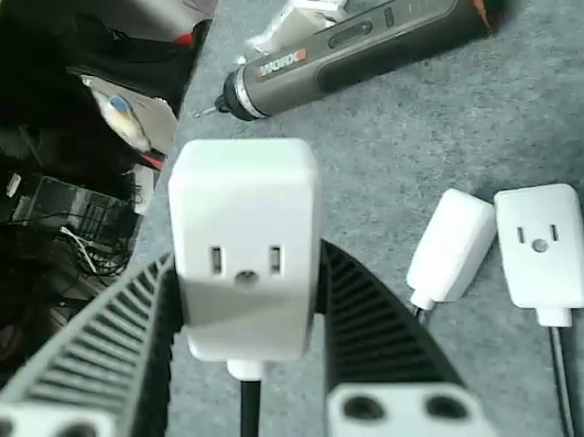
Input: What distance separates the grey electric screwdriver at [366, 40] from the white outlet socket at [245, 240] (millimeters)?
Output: 200 mm
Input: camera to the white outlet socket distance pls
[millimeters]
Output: 103 mm
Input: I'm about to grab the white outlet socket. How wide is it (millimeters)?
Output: 31 mm
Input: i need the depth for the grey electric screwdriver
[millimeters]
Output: 272 mm
